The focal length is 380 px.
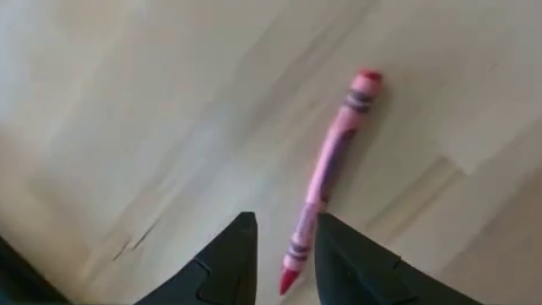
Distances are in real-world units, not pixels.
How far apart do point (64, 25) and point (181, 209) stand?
91 mm

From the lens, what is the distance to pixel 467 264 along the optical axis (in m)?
0.143

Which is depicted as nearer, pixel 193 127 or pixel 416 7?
pixel 416 7

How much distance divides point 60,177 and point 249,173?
3.63 inches

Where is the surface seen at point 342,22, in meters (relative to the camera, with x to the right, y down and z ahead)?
(0.025, -0.045, 0.134)

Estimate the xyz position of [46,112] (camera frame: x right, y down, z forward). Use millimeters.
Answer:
(-101, -18, 167)

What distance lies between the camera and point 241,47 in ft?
0.470

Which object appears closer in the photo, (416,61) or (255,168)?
(416,61)

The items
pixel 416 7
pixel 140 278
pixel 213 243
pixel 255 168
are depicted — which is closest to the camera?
pixel 213 243

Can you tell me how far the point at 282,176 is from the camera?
0.151 m

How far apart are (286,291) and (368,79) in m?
0.093

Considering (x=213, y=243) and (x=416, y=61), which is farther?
(x=416, y=61)

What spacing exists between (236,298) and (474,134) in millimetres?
109

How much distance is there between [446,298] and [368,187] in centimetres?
8.5

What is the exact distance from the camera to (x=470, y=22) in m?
0.126

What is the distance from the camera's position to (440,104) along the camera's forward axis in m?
0.133

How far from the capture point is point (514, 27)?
124 millimetres

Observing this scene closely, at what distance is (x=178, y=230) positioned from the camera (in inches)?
6.54

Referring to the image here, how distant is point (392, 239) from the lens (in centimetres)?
14.7

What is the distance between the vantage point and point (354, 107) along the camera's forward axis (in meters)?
0.137

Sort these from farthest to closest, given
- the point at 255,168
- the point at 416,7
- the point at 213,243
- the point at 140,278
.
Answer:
the point at 140,278 > the point at 255,168 > the point at 416,7 > the point at 213,243

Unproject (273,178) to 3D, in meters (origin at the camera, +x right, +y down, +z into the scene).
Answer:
(0.001, 0.010, 0.152)

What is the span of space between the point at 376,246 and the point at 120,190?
12.5cm
